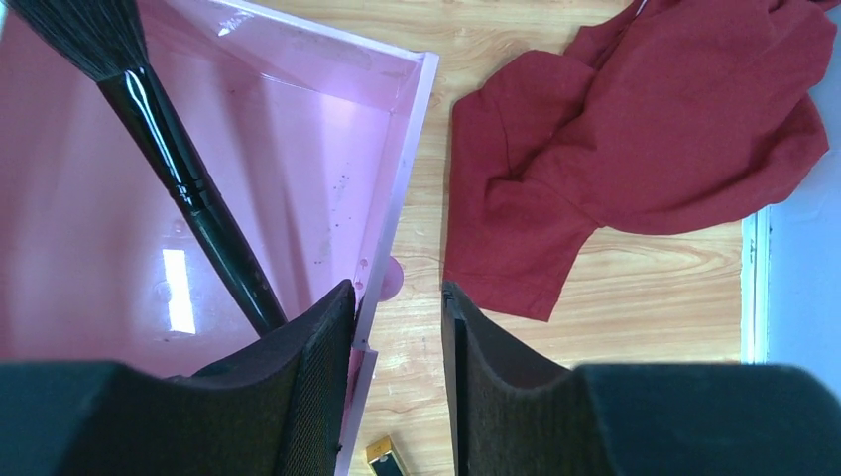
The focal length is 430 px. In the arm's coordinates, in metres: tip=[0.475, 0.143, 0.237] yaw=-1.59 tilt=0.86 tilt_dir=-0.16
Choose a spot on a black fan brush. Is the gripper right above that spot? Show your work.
Black fan brush: pixel (91, 29)
Spot straight below the gripper: (370, 253)
Error right in the image ≈ -0.084 m
Error up in the image ≈ 0.075 m
Image right, in the arm's axes = (cos(yaw), sin(yaw)) = (cos(-1.59), sin(-1.59)) = (-0.019, -1.000)
Image up, in the arm's axes = (-sin(yaw), cos(yaw)) = (1.000, -0.019)
Move = error right × image right + error up × image up = -0.084 × (-0.019, -1.000) + 0.075 × (1.000, -0.019) = (0.077, 0.083) m
Goal = tip + move = (0.475, 0.143) + (0.077, 0.083) = (0.552, 0.226) m
Length of the move = √(0.077² + 0.083²) = 0.113 m
Lined up (within 0.02 m)? 0.113 ≥ 0.02, so no
